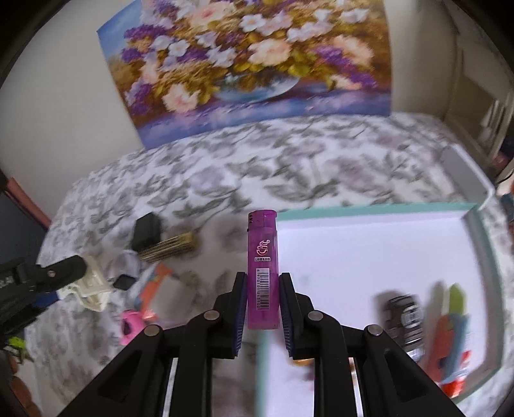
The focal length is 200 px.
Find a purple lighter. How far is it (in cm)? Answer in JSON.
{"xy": [263, 252], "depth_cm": 12.4}
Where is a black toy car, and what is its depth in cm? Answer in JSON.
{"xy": [404, 316], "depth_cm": 11.6}
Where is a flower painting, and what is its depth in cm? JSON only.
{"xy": [191, 67], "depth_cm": 26.5}
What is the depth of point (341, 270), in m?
0.177
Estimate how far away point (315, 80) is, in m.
0.278
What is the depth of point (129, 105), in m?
0.313
